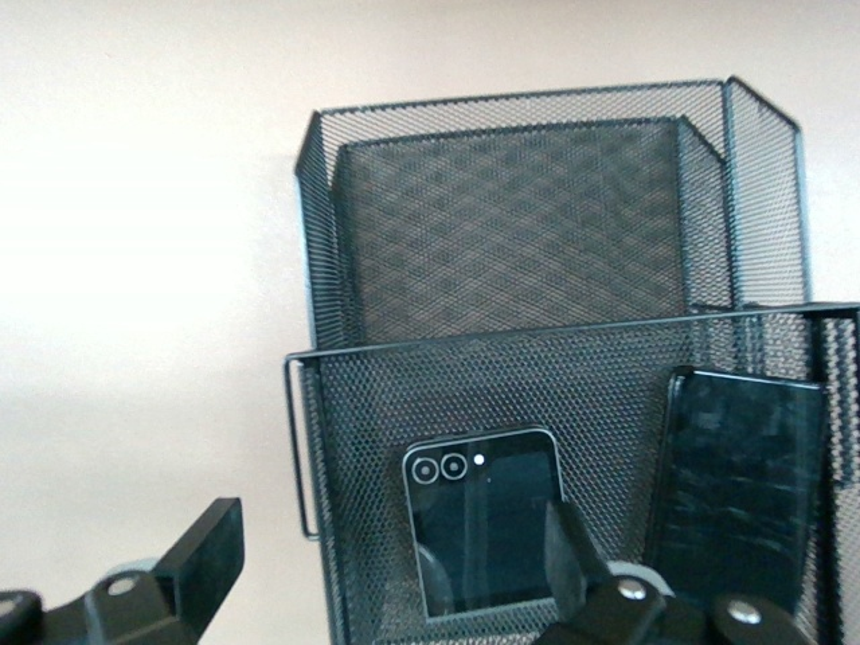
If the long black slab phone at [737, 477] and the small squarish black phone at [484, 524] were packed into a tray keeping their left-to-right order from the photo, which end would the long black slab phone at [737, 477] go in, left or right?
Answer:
right
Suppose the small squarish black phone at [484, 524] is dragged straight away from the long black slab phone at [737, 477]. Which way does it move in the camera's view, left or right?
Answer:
left
